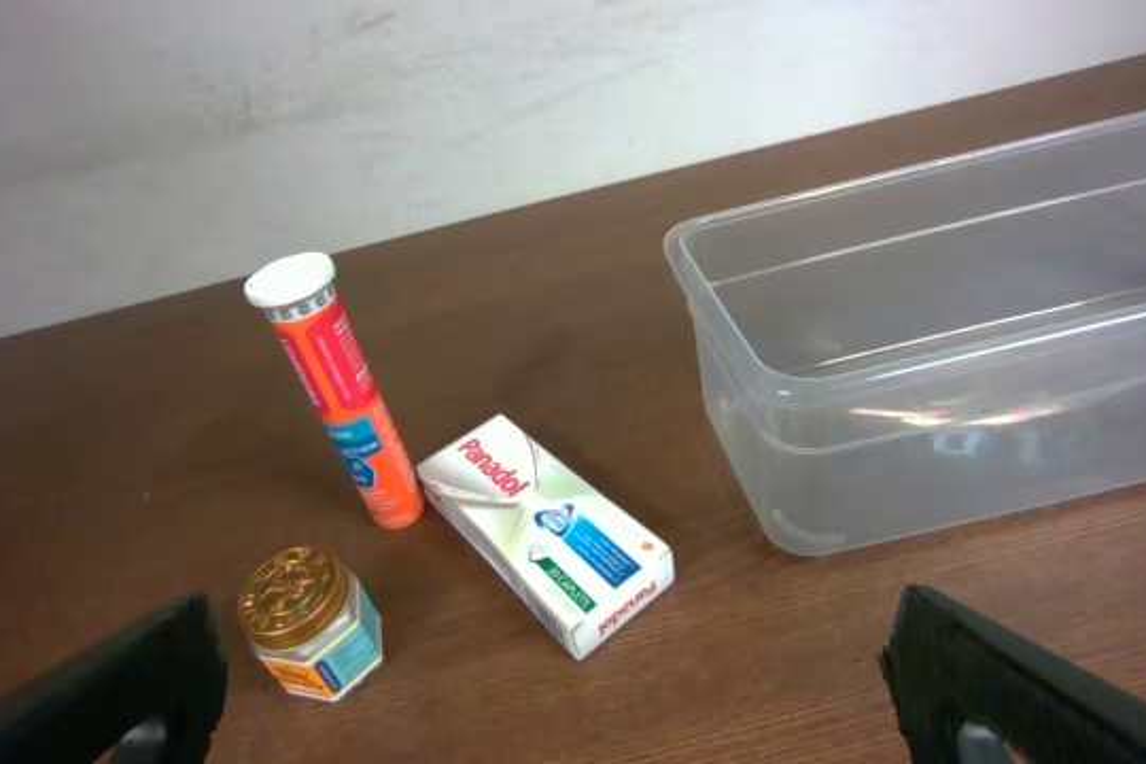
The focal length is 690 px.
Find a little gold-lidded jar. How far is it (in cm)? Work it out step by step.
Pixel: (308, 614)
Edges: (263, 563), (359, 682)
Size in the image = √((359 − 263)² + (682 − 563)²) = 153 px
True size ≈ 5.8 cm
Distance = focal length × true size ÷ size in the image = 690 × 5.8 ÷ 153 = 26.2 cm
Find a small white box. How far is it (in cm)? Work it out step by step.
Pixel: (582, 561)
Edges: (497, 568), (588, 484)
Size in the image = √((588 − 497)² + (568 − 484)²) = 124 px
True size ≈ 5.1 cm
Distance = focal length × true size ÷ size in the image = 690 × 5.1 ÷ 124 = 28.4 cm
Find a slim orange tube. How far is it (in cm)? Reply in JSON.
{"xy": [289, 287], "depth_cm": 25.6}
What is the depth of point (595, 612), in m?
0.253
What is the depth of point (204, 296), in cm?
58.1
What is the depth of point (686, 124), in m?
0.607
